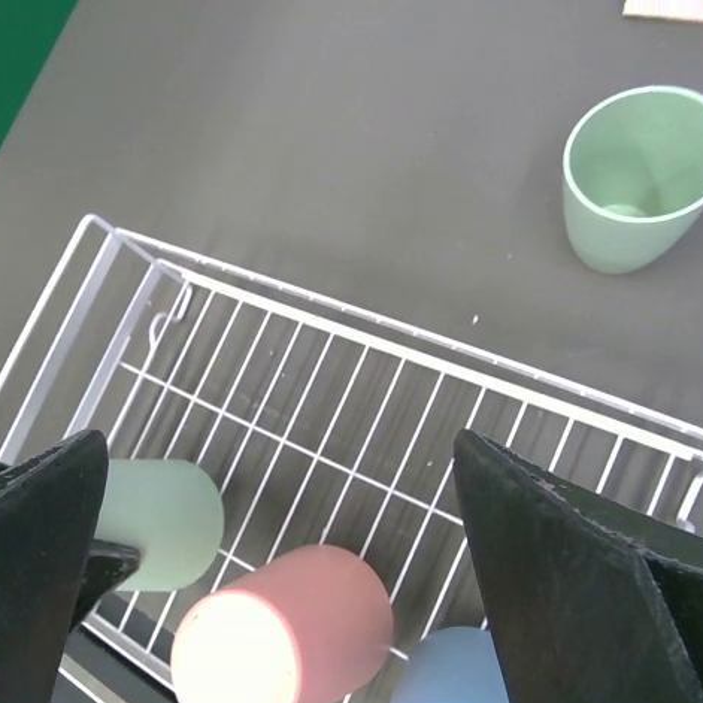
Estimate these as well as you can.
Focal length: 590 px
Input: fingers to the pink cup seen at [282, 642] how far
In m, please.
Output: 0.127 m
Input: How far in the gripper's pointing direction does the green cup seen at [650, 155] lie beyond the fingertips, in m?
Output: 0.236 m
Input: Relative to the gripper, how far over to the left or right is the green cup seen at [650, 155], in m?
Output: right by 0.217 m
Input: What's the sideways correction so the jaws line up with the light blue cup seen at [451, 678], in m?
Output: right by 0.073 m
